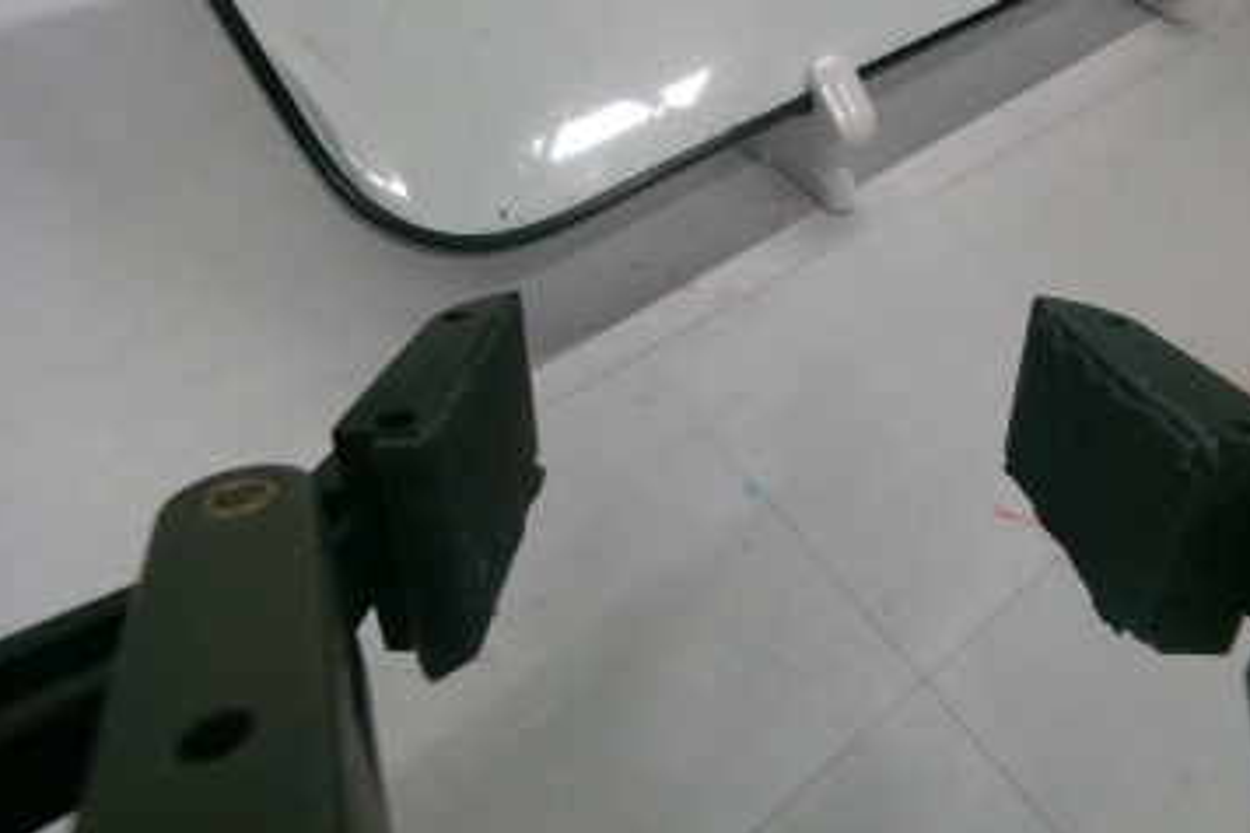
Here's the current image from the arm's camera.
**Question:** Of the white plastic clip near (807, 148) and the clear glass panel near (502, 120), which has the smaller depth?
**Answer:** Pretty sure it's the clear glass panel.

